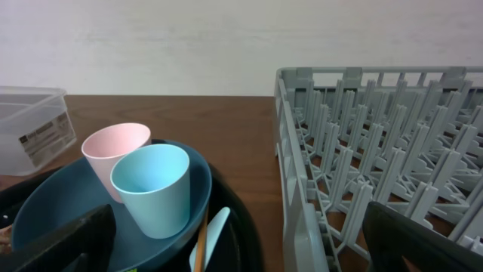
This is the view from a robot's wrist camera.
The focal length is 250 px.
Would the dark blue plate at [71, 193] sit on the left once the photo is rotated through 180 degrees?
No.
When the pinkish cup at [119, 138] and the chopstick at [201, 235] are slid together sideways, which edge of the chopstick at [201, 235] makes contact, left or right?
Left.
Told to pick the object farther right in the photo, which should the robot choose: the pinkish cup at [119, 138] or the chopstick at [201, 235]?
The chopstick.
